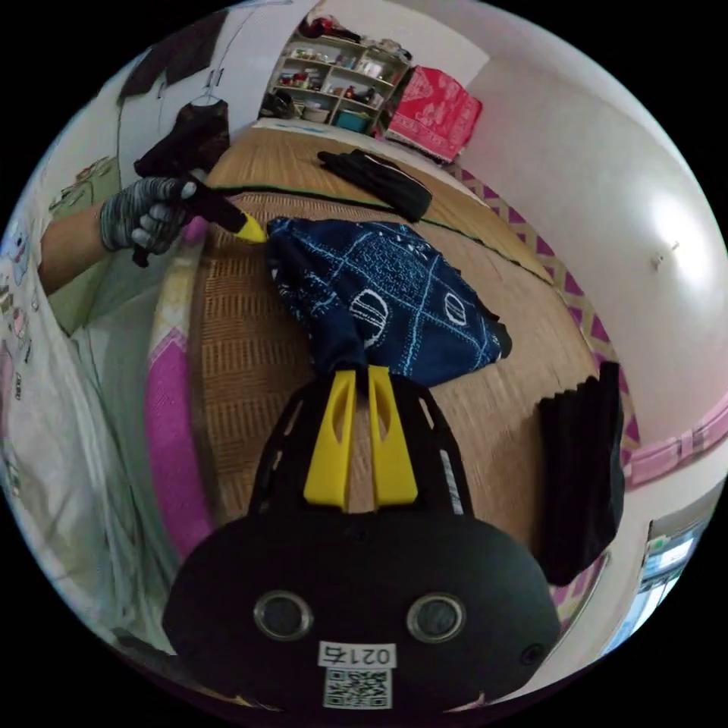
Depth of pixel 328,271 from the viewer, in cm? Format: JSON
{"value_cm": 20.2}
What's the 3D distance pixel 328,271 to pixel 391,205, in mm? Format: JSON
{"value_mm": 421}
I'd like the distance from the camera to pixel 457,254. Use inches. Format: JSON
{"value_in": 19.5}
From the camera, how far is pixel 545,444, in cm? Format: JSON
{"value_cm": 32.1}
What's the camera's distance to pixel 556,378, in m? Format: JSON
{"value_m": 0.462}
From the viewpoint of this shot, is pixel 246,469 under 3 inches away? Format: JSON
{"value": false}
